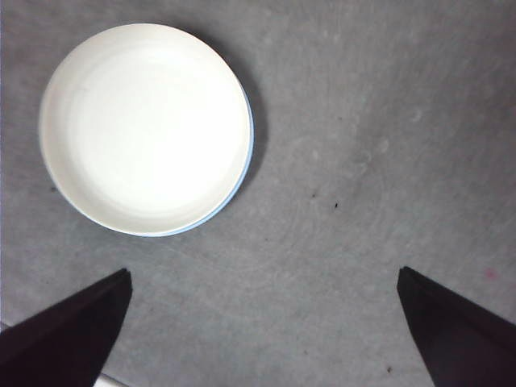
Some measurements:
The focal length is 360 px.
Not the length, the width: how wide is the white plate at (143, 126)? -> roughly 0.215 meters
